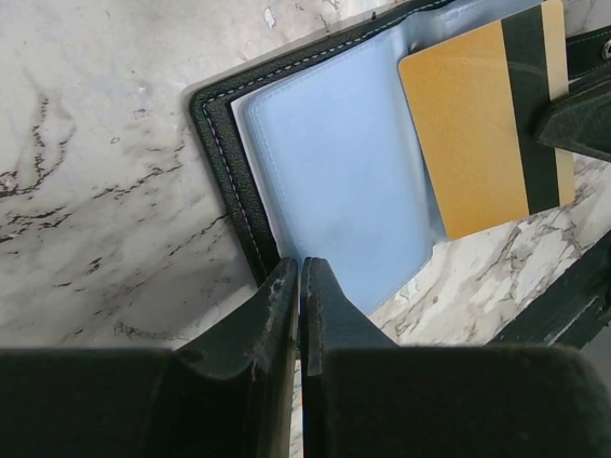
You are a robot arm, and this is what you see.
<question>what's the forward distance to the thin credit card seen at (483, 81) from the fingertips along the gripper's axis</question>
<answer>0.054 meters</answer>
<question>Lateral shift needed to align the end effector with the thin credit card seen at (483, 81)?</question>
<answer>right 0.061 meters</answer>
